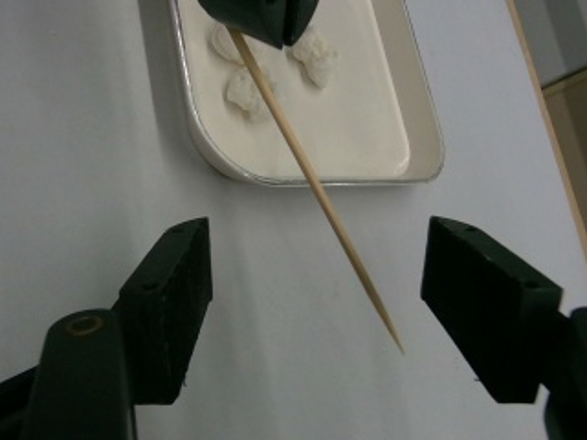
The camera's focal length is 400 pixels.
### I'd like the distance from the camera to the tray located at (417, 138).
About 22.7 cm

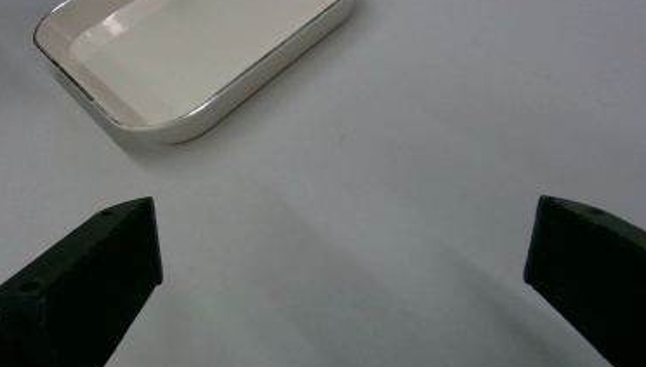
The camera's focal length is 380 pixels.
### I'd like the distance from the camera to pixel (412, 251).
About 12.7 cm

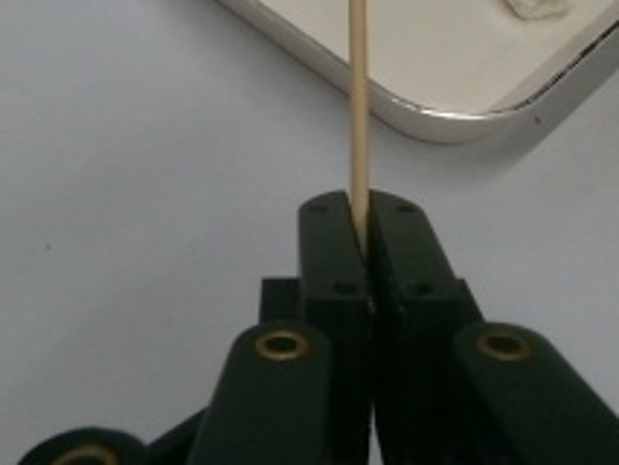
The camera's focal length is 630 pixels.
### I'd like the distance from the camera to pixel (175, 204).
About 16.7 cm

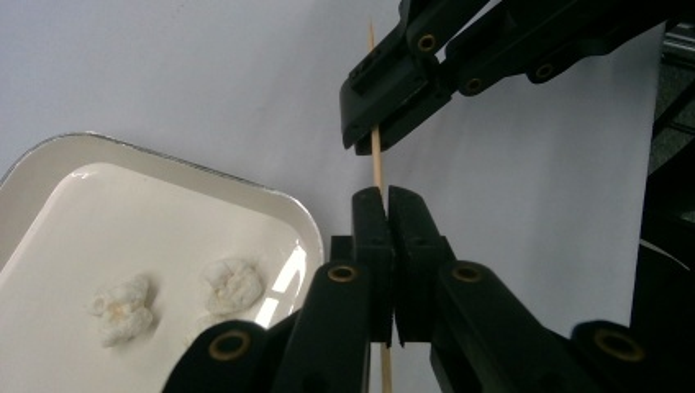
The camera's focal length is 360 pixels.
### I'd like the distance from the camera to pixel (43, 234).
About 16.7 cm

